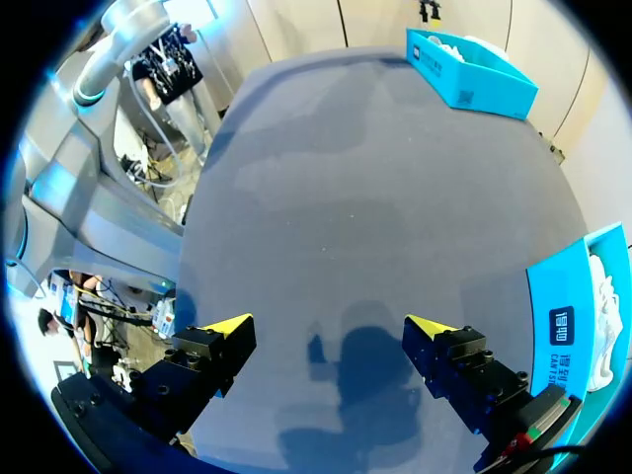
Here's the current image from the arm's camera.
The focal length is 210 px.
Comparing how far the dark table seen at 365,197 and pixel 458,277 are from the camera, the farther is the dark table seen at 365,197.
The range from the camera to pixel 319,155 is thirty-seven centimetres.
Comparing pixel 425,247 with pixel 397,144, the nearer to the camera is pixel 425,247.
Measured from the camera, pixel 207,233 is thirty-six centimetres away.
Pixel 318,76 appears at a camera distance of fifty-one centimetres.
